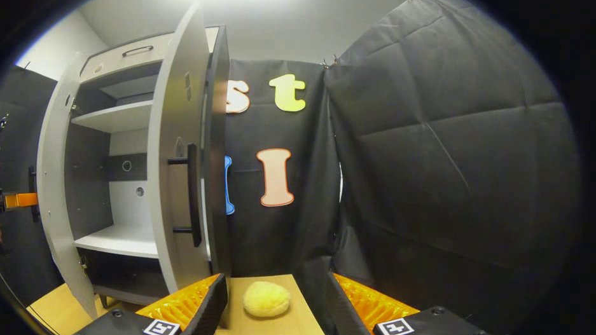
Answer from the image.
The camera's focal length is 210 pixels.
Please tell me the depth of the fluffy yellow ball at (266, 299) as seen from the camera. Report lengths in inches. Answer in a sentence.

Along the camera's viewing axis, the fluffy yellow ball at (266, 299) is 21.0 inches out.

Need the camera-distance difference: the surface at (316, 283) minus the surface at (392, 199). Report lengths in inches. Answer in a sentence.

The additional distance from the camera to the surface at (316, 283), beyond the surface at (392, 199), is 13.4 inches.

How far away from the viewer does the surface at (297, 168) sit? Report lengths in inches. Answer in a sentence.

Looking through the camera, the surface at (297, 168) is about 43.0 inches away.

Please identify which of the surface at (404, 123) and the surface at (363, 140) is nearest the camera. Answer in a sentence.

In the comparison between the surface at (404, 123) and the surface at (363, 140), the closer to the camera is the surface at (404, 123).

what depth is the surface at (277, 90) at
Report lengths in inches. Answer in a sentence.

Looking through the camera, the surface at (277, 90) is about 43.9 inches away.

